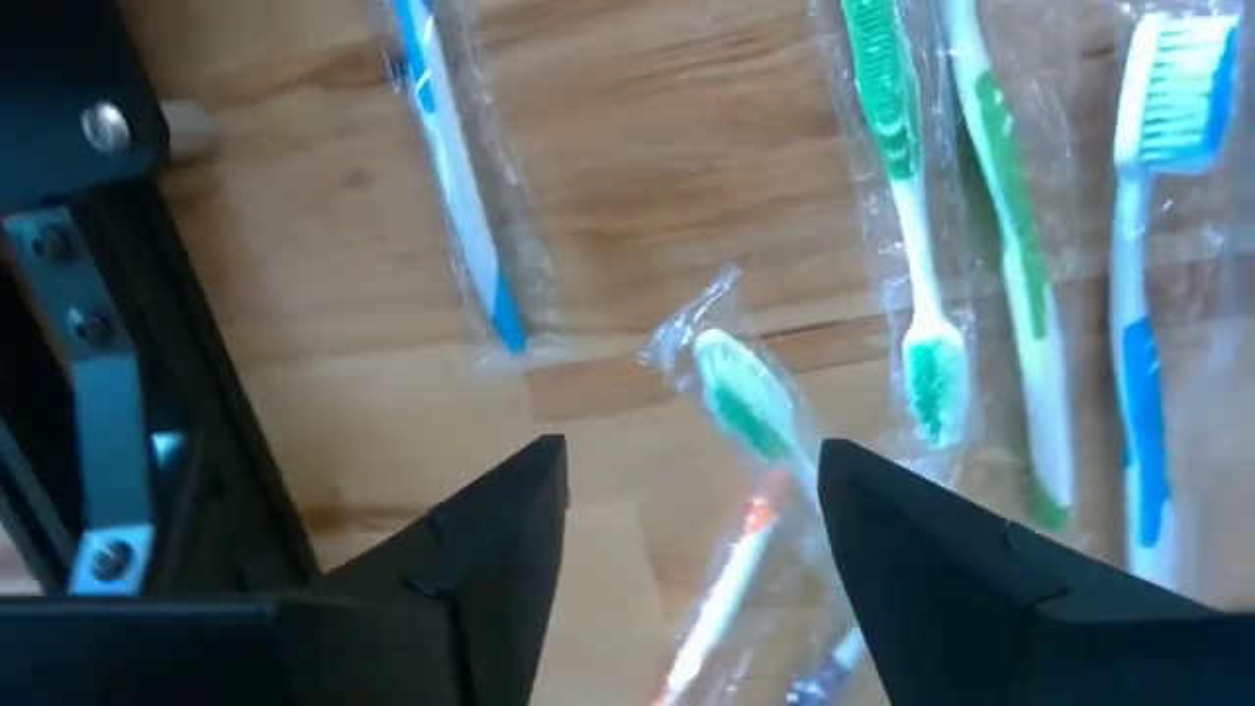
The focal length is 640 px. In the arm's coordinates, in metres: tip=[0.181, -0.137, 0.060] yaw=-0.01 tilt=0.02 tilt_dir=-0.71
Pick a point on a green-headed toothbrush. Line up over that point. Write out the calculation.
Green-headed toothbrush: pixel (744, 399)
Spot straight below the gripper: (667, 348)
Gap right in the picture ≈ 0.014 m
Gap up in the picture ≈ 0.000 m
Picture right, in the arm's axes = (cos(yaw), sin(yaw)) = (cos(-0.01), sin(-0.01)) = (1.000, -0.010)
Picture up, in the arm's axes = (-sin(yaw), cos(yaw)) = (0.010, 1.000)
Move = gap right × picture right + gap up × picture up = 0.014 × (1.000, -0.010) + 0.000 × (0.010, 1.000) = (0.014, 0.000) m
Goal = tip + move = (0.181, -0.137) + (0.014, 0.000) = (0.195, -0.137) m
Length of the move = √(0.014² + 0.000²) = 0.014 m
Lined up already (within 0.02 m)? 0.014 < 0.02, so yes
